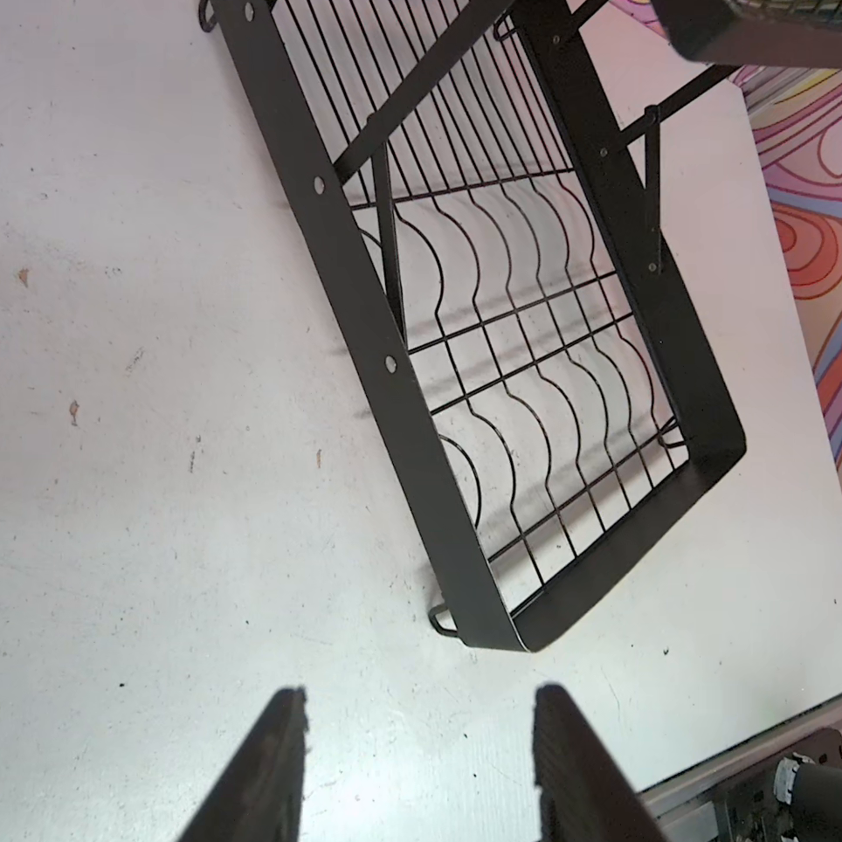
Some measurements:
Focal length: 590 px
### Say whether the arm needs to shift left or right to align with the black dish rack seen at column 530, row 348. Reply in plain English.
right

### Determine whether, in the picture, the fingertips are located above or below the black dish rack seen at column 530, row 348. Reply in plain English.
In the picture, the fingertips are below the black dish rack seen at column 530, row 348.

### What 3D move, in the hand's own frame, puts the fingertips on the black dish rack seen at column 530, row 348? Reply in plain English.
Move 8.6 centimeters to the right, 8.2 centimeters down and 33.9 centimeters forward.

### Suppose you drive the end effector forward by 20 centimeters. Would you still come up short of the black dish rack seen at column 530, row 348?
yes

